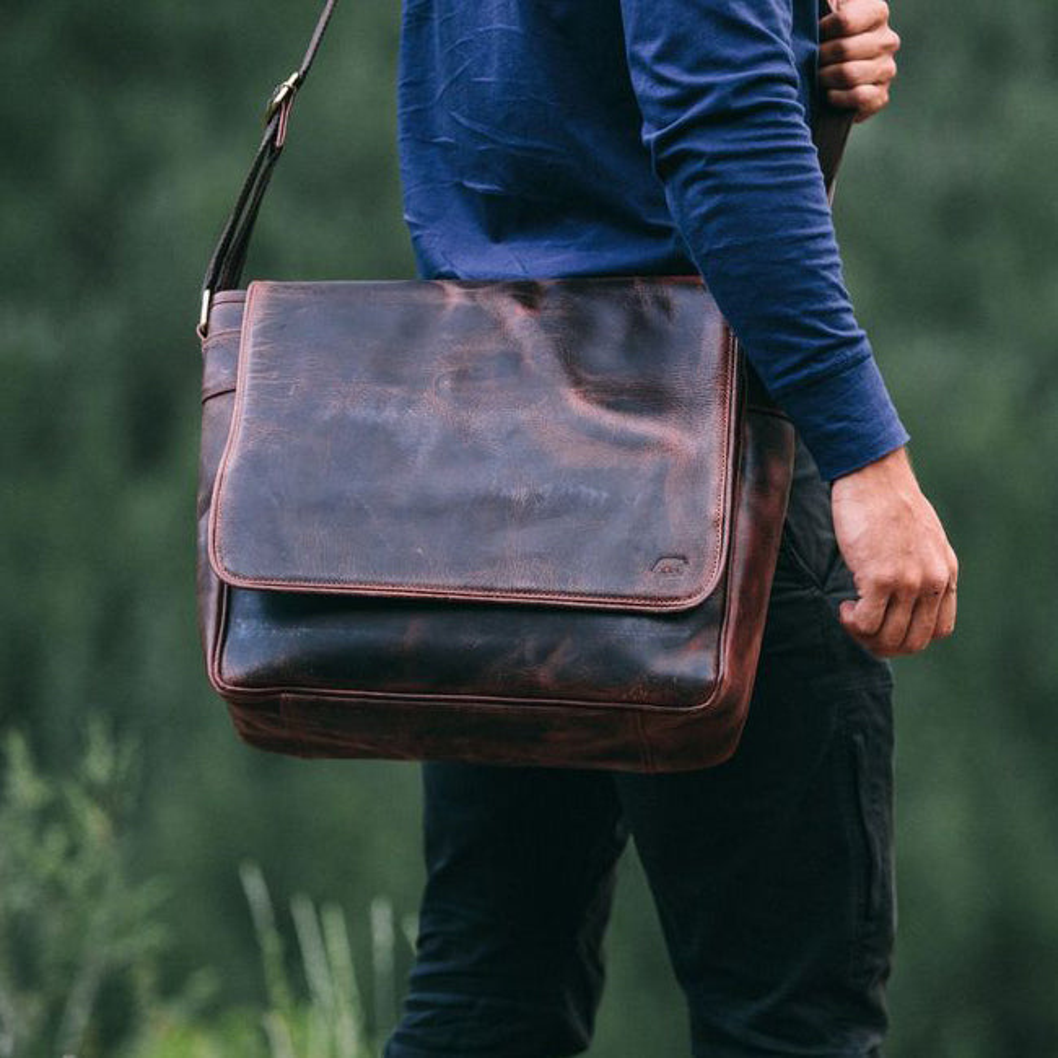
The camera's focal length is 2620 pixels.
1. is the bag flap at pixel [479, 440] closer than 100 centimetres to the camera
no
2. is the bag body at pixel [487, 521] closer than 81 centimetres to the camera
no
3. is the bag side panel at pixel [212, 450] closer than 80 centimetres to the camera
no
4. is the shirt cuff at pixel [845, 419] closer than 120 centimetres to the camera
no
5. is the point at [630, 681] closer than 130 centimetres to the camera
no
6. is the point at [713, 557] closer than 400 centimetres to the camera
yes
